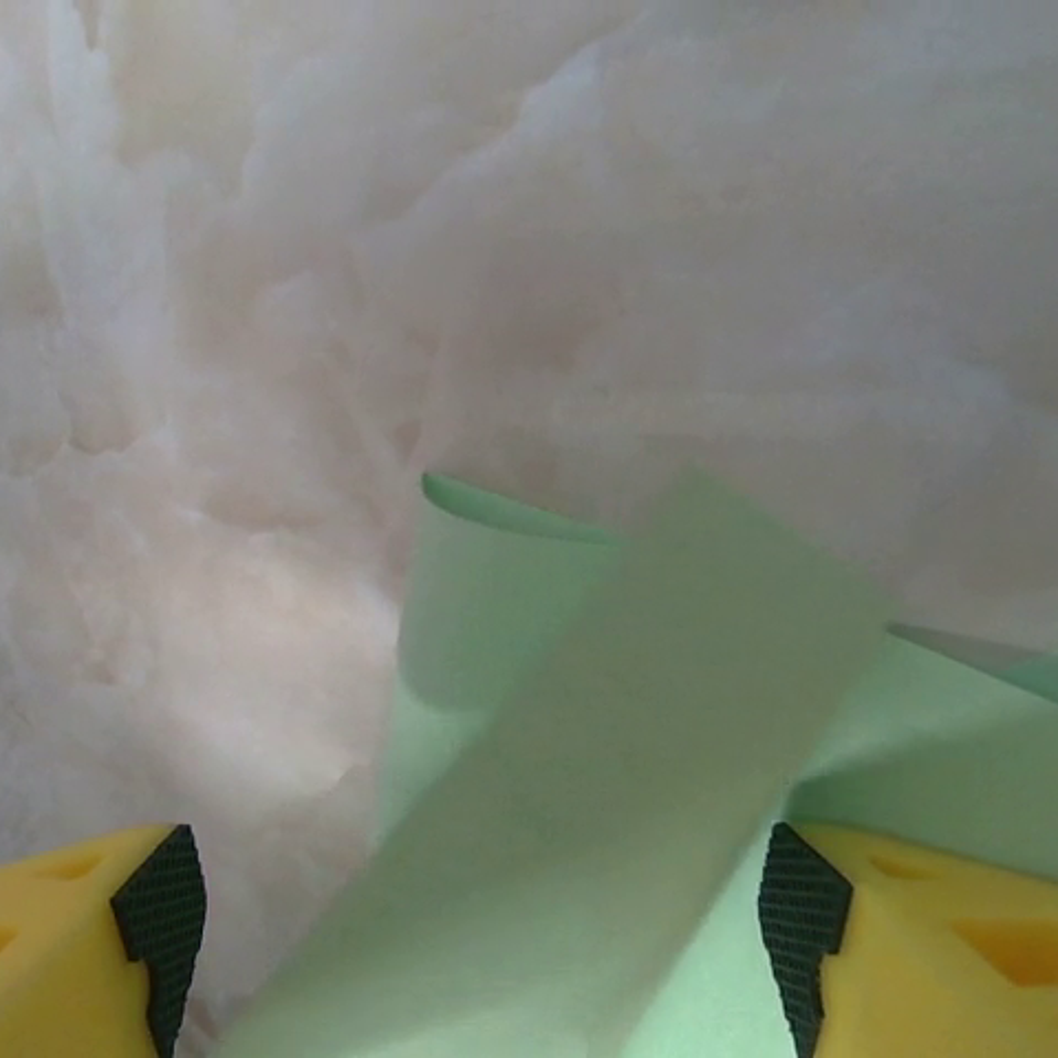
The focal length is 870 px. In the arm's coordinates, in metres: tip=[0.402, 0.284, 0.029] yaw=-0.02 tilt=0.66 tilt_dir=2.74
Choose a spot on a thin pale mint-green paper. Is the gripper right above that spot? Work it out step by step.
Thin pale mint-green paper: pixel (516, 920)
Going straight down, the gripper lands at: (567, 799)
Error right in the picture ≈ -0.008 m
Error up in the picture ≈ -0.020 m
Picture right, in the arm's axes = (cos(yaw), sin(yaw)) = (cos(-0.02), sin(-0.02)) = (1.000, -0.020)
Picture up, in the arm's axes = (-sin(yaw), cos(yaw)) = (0.020, 1.000)
Move = error right × picture right + error up × picture up = -0.008 × (1.000, -0.020) + (-0.020) × (0.020, 1.000) = (-0.008, -0.020) m
Goal = tip + move = (0.402, 0.284) + (-0.008, -0.020) = (0.394, 0.264) m
Distance to move = √((-0.008)² + (-0.020)²) = 0.022 m
Lined up (within 0.02 m)? 0.022 ≥ 0.02, so no
